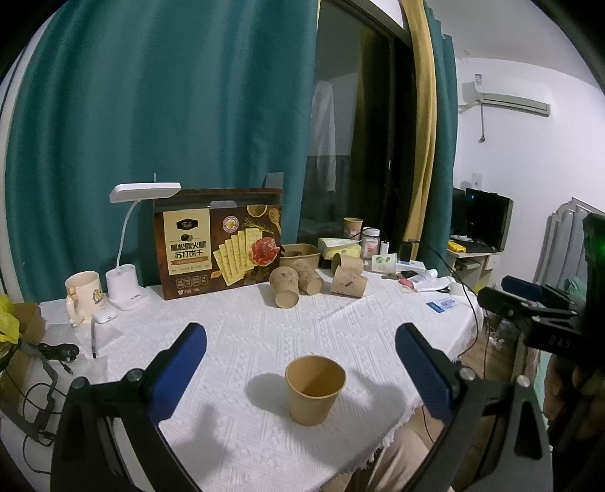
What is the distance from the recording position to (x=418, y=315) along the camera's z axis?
0.515 m

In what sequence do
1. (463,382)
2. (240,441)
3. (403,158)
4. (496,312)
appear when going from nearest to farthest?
(463,382) → (496,312) → (240,441) → (403,158)

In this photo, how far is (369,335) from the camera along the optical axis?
0.446 meters

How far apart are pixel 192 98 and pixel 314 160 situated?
3.953ft

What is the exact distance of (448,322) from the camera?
0.478 meters

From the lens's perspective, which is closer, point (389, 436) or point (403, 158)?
point (389, 436)

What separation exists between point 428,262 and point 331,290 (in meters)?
0.892

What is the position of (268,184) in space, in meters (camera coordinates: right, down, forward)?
(-0.095, -0.222, 0.676)

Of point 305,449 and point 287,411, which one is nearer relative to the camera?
point 305,449

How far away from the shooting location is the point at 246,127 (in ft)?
1.965

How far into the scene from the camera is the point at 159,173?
0.491 m

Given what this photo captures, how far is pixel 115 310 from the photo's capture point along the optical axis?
398mm

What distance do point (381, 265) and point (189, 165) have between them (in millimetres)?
651

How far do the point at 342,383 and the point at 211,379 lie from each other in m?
0.200

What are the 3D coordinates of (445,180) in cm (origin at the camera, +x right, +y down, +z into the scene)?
(79.4, -42.2, 103.7)

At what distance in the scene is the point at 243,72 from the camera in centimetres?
51.2

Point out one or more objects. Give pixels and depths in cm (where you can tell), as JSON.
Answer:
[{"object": "paper bowl", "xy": [301, 256]}, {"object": "plain brown paper cup", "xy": [314, 390], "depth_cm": 28.7}, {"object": "white tablecloth", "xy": [265, 333], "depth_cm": 43.6}, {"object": "cracker box", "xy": [220, 243], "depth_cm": 54.4}, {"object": "mug", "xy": [82, 296]}, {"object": "white lamp", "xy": [129, 273], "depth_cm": 45.8}]

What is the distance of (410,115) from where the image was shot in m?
1.058
